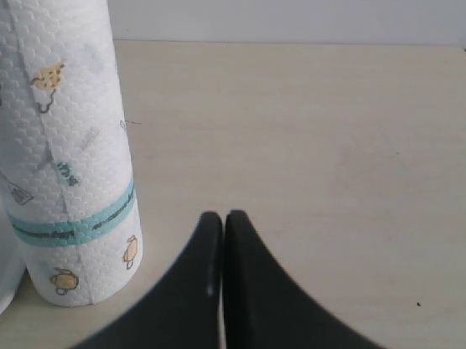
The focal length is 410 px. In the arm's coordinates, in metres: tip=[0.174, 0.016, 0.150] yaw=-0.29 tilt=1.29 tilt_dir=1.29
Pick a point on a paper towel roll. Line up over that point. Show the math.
Paper towel roll: pixel (41, 93)
Where the gripper would land: below the picture
Offset right in the picture: about -0.090 m
Offset up in the picture: about 0.096 m
Picture right, in the arm's axes = (cos(yaw), sin(yaw)) = (cos(-0.29), sin(-0.29)) = (0.958, -0.286)
Picture up, in the arm's axes = (-sin(yaw), cos(yaw)) = (0.286, 0.958)
Move = offset right * picture right + offset up * picture up = -0.090 * (0.958, -0.286) + 0.096 * (0.286, 0.958) = (-0.059, 0.118) m
New position = tip + move = (0.174, 0.016) + (-0.059, 0.118) = (0.115, 0.134) m
Distance to move = sqrt((-0.059)^2 + 0.118^2) = 0.132 m
Lined up already (within 0.02 m)? 0.132 >= 0.02, so no
